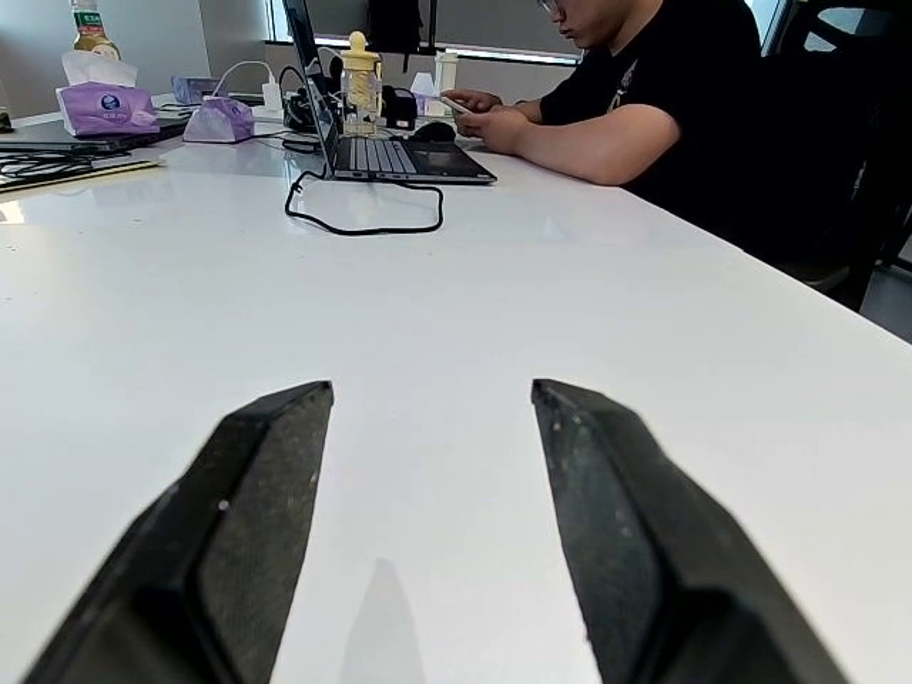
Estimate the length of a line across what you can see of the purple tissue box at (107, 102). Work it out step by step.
Physical size ≈ 6.8 cm
Edges: (106, 85), (109, 133)
Size in pixels = √((109 − 106)² + (133 − 85)²) = 48 px
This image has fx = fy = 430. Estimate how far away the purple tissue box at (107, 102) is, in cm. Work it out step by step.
Depth = focal length × physical size / size in pixels = 430 × 6.8 / 48 = 60.9 cm
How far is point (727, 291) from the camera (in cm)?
37.3
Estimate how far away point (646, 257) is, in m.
0.427
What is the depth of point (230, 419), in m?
0.074
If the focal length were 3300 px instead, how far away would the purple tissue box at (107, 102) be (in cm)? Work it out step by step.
Depth = focal length × physical size / size in pixels = 3300 × 6.8 / 48 = 467.5 cm
